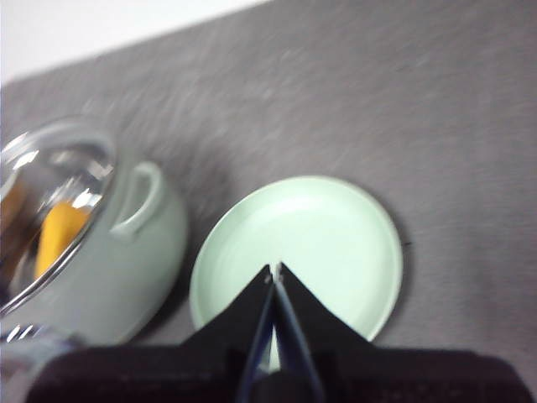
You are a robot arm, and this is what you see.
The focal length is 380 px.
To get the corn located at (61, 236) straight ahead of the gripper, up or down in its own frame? down
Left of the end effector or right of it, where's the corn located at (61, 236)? left
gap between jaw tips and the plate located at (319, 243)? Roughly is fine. approximately 0.25 metres
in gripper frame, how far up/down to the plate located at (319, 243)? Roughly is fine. 0.10 metres down
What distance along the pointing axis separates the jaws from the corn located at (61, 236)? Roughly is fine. approximately 0.24 metres
